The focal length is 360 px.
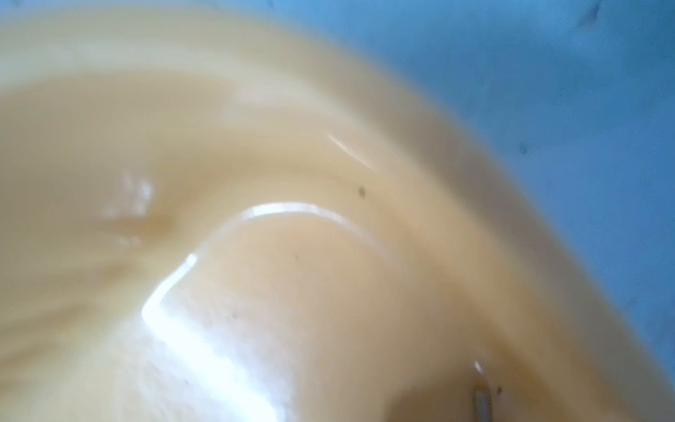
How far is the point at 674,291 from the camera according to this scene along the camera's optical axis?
9.3 centimetres

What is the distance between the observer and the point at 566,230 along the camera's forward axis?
95 mm

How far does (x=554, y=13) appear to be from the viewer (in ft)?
0.307

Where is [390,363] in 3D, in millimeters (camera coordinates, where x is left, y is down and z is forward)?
(-15, 41, 97)

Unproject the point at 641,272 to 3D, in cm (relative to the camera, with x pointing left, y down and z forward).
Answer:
(-8.8, 1.6, 9.4)

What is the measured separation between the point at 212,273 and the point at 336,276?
0.113ft

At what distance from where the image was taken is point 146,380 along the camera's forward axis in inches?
4.07

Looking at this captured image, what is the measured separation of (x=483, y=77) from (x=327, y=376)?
8.8cm

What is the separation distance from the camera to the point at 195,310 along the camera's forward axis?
0.102 metres

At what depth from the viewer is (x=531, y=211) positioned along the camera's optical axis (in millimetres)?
96

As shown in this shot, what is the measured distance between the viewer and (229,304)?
10.1 cm

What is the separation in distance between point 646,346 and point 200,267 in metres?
0.131

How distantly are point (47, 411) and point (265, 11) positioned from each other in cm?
12.0

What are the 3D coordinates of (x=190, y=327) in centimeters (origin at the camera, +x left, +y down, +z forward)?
(4.1, 3.1, 10.2)

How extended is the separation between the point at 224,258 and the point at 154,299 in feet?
0.073

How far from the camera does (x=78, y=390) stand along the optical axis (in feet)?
0.342

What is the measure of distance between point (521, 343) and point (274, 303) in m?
0.071

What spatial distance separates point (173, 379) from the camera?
10.3cm
